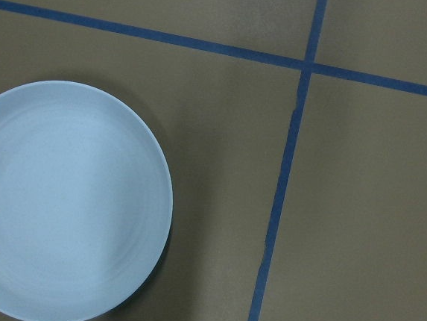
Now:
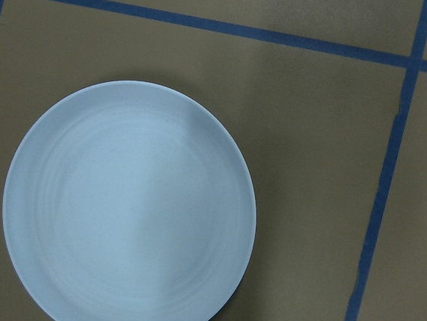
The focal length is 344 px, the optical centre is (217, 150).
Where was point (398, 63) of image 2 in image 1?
[295, 65]
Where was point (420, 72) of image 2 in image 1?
[312, 74]
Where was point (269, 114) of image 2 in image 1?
[187, 110]
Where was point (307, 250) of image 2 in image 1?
[222, 229]
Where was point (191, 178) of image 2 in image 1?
[118, 169]
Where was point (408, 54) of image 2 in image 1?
[303, 58]
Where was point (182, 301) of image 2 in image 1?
[111, 280]
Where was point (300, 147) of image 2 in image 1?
[215, 139]
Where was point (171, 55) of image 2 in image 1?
[98, 58]
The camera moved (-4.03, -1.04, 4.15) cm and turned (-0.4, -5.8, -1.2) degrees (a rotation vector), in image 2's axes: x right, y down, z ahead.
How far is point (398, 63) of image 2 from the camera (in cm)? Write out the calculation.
Same point in image 1: (295, 65)
Lens distortion: small
Without the rotation = (295, 65) rotated by (0.4, 5.8, 1.2) degrees = (335, 62)
Shift in x = 335 - 398 = -63 px
Pixels from centre = 335 - 217 = 118 px
Depth = (focal length · move right - pixels from centre · move ahead) / shift = (344 · (-4.03) - 118 · 4.15) / (-63) = (-1386.32 - 489.7) / (-63) = -1876.02 / (-63) = 29.8 cm
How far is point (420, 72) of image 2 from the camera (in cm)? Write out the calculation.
Same point in image 1: (312, 74)
Lens distortion: small
Without the rotation = (312, 74) rotated by (0.4, 5.8, 1.2) degrees = (353, 71)
Shift in x = 353 - 420 = -67 px
Pixels from centre = 353 - 217 = 136 px
Depth = (focal length · move right - pixels from centre · move ahead) / shift = (344 · (-4.03) - 136 · 4.15) / (-67) = (-1386.32 - 564.4) / (-67) = -1950.72 / (-67) = 29.1 cm
